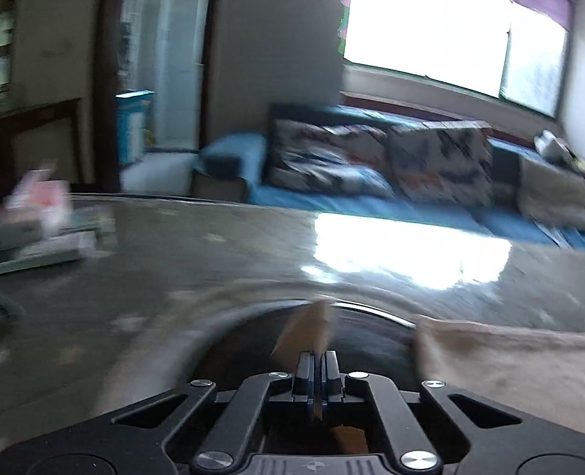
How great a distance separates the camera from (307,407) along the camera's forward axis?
9.5cm

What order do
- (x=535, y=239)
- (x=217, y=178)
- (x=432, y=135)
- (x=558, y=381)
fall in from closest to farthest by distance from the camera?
(x=558, y=381)
(x=217, y=178)
(x=535, y=239)
(x=432, y=135)

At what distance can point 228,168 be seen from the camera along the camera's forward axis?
1.27m

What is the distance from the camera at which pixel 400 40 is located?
7.784ft

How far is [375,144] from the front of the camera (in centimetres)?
181.5

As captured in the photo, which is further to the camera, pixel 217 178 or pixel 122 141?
pixel 122 141

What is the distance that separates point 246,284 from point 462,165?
181.9 centimetres

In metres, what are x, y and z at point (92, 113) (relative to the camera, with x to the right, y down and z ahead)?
(-1.356, -0.872, 1.990)

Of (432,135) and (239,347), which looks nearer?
(239,347)

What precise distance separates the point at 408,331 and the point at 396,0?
2852mm

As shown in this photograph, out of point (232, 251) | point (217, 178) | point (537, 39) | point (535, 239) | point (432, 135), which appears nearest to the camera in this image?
point (232, 251)

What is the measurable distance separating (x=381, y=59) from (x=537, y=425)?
2.88 meters

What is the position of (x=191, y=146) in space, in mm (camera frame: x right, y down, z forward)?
(-1117, -1014, 3669)

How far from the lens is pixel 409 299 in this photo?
1.095 feet

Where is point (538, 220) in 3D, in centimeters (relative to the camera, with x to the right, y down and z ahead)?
(146.0, -14.1, 171.9)

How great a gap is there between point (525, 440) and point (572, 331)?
36.7cm

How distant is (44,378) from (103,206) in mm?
326

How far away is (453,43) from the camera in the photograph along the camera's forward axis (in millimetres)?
2319

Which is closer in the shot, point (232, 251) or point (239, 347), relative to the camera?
point (239, 347)

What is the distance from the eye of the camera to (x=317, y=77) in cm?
189.3

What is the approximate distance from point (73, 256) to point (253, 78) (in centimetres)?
182.5

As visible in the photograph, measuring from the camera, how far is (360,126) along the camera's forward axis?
1841 mm

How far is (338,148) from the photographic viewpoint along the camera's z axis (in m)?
1.78
